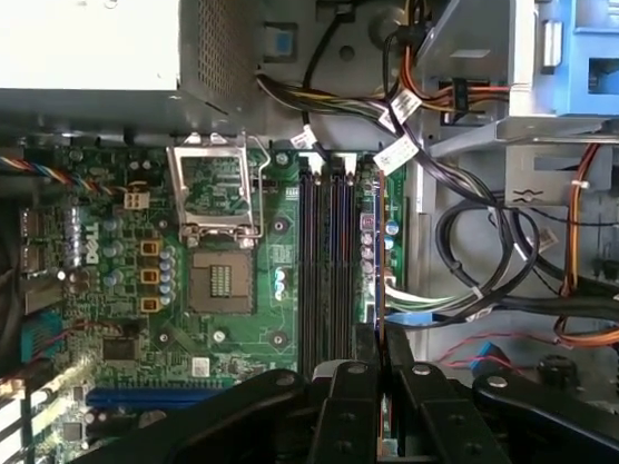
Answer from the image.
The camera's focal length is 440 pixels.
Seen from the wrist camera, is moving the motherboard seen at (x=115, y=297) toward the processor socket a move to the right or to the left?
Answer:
Right.
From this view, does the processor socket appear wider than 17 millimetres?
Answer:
Yes.
